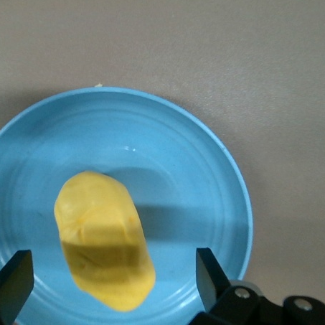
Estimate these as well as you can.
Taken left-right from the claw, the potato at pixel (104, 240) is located 0.005 meters to the left.
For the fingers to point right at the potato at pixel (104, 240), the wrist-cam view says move up.
